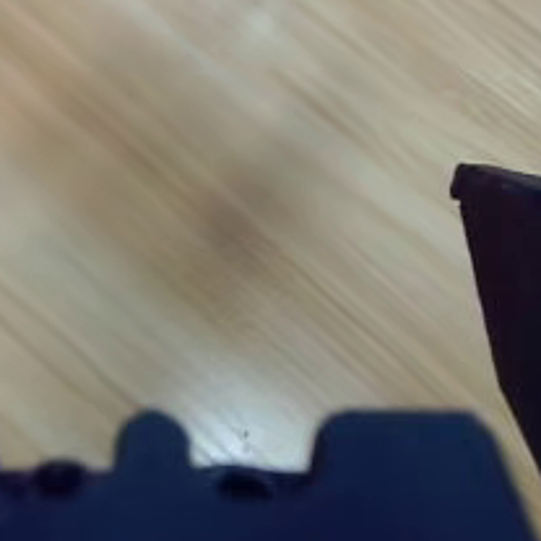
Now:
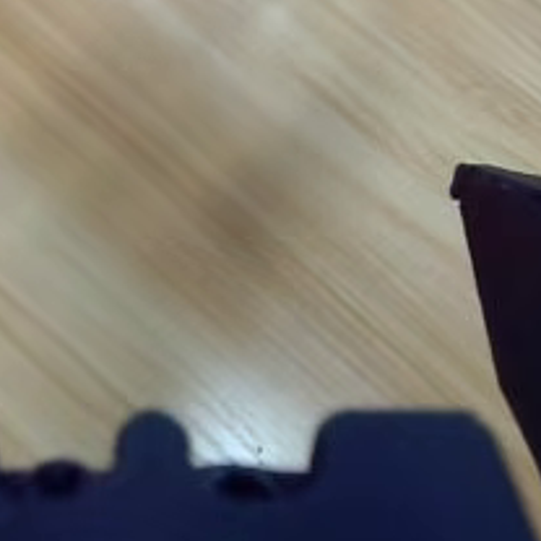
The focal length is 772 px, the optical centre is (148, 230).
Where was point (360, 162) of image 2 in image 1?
[340, 160]
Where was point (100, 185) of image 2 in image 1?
[93, 184]
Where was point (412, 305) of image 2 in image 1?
[391, 295]
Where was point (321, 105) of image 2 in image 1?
[303, 106]
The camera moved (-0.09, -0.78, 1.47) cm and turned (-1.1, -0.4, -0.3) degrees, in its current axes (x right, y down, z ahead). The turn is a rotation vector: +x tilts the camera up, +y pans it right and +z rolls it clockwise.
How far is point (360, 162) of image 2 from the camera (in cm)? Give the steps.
Match in image 1: (340, 160)
Lens distortion: small
Without the rotation = (340, 160) rotated by (1.1, 0.4, 0.3) degrees = (347, 146)
Shift in y = 146 - 162 = -16 px
Pixels from centre = 146 - 230 = -84 px
Depth = (focal length * move down - pixels from centre * move ahead) / shift = (772 * (-0.78) - (-84) * 1.47) / (-16) = (-602.16 - (-123.48)) / (-16) = -478.68 / (-16) = 29.9 cm
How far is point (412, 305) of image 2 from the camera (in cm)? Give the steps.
Match in image 1: (391, 295)
Lens distortion: small
Without the rotation = (391, 295) rotated by (1.1, 0.4, 0.3) degrees = (396, 282)
Shift in y = 282 - 305 = -23 px
Pixels from centre = 282 - 230 = 52 px
Depth = (focal length * move down - pixels from centre * move ahead) / shift = (772 * (-0.78) - 52 * 1.47) / (-23) = (-602.16 - 76.44) / (-23) = -678.6 / (-23) = 29.5 cm
